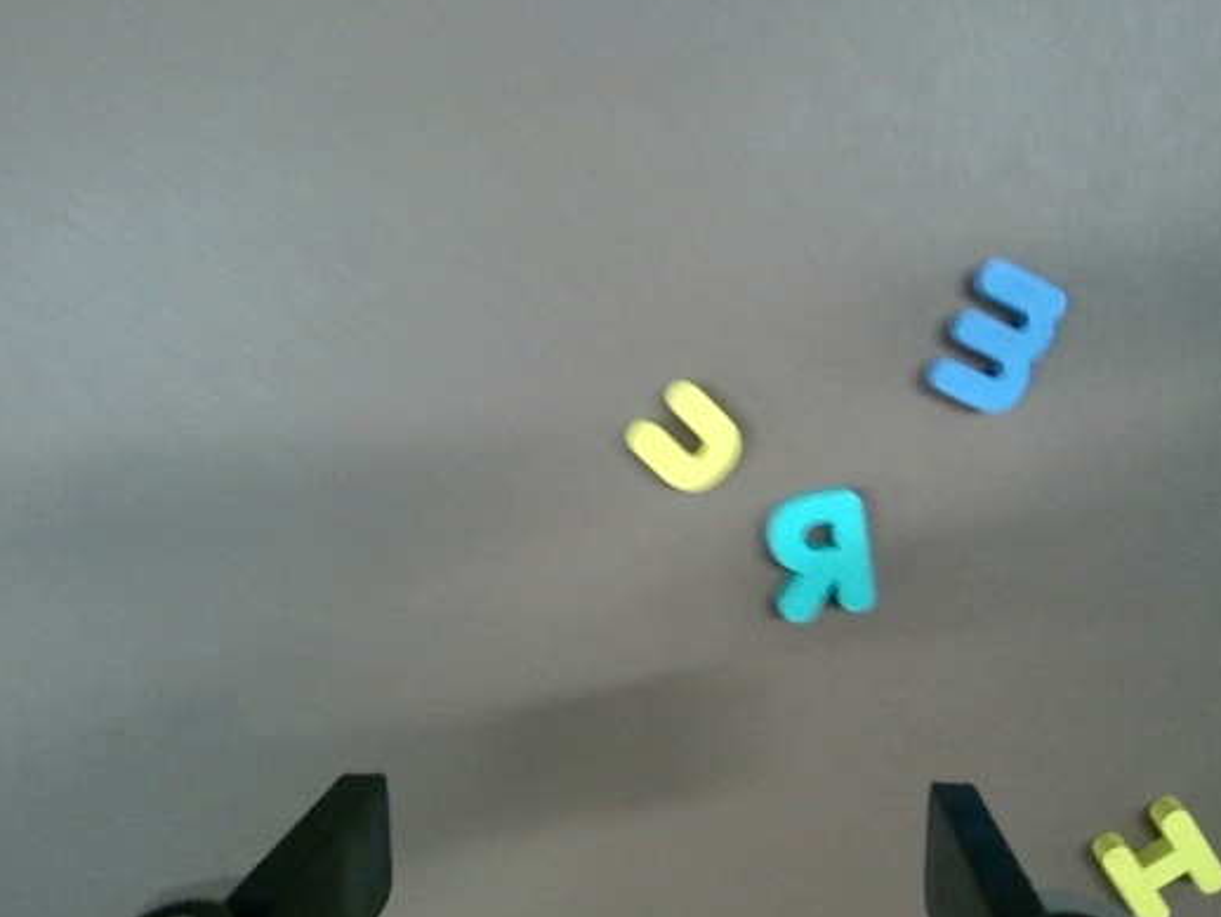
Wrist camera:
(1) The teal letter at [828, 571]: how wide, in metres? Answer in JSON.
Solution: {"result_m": 0.024}
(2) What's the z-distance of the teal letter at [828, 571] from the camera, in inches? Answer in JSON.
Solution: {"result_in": 9.8}
